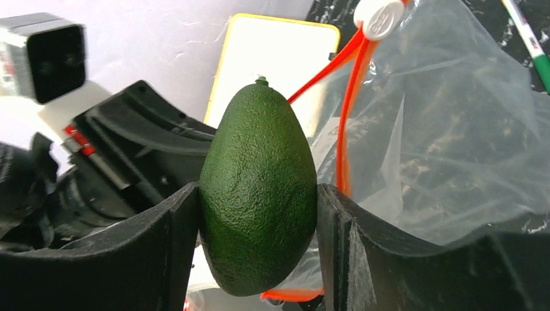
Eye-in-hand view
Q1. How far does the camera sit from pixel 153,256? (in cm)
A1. It's roughly 8.2 centimetres from the lens.

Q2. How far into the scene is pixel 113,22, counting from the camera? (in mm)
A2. Depth: 494 millimetres.

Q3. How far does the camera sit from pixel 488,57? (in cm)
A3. 34.6 centimetres or so.

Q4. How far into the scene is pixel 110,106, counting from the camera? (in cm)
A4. Depth: 18.3 centimetres.

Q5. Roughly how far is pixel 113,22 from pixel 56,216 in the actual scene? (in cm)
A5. I get 38.8 centimetres.

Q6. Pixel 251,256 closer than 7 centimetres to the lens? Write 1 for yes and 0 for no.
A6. 0

